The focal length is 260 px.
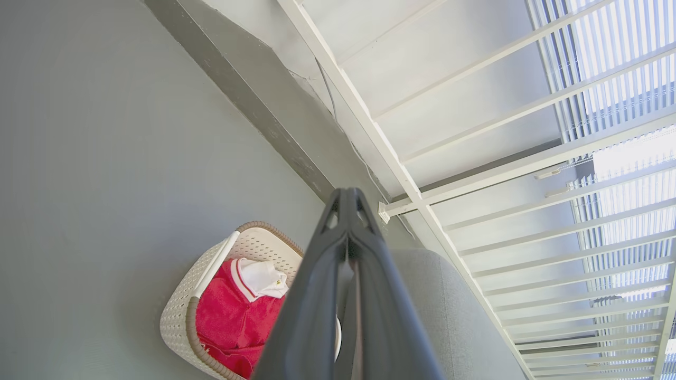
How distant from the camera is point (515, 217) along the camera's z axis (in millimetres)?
1013

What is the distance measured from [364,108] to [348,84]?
86 millimetres

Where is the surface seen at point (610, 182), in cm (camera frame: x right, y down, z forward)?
(93.3, 0.4, 83.5)

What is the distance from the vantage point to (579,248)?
103.5 cm

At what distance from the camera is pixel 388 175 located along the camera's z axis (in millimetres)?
1133

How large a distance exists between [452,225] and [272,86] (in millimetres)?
873

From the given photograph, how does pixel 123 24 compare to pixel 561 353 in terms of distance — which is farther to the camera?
pixel 561 353

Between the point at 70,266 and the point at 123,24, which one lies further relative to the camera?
the point at 123,24

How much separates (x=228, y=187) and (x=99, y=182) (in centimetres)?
23.6

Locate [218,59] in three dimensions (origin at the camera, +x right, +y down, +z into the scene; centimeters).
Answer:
(-28.8, -29.9, 62.4)

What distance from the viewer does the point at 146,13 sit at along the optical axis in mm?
561

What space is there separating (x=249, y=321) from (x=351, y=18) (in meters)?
0.832

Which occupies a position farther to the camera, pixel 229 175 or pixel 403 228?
pixel 403 228

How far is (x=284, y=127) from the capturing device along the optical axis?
72.4 cm

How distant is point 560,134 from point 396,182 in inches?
23.78

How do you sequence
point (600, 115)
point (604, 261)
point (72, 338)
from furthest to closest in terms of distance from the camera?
point (604, 261)
point (600, 115)
point (72, 338)

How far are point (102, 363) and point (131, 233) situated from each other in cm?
18.2

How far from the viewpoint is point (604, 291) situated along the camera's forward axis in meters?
1.097

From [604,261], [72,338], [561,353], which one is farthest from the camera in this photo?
[561,353]

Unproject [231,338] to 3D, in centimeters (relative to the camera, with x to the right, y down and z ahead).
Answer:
(-16.3, 24.3, 39.4)

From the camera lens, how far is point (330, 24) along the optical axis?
78.1 cm

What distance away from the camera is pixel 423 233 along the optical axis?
1319mm

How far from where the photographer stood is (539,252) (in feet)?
3.575
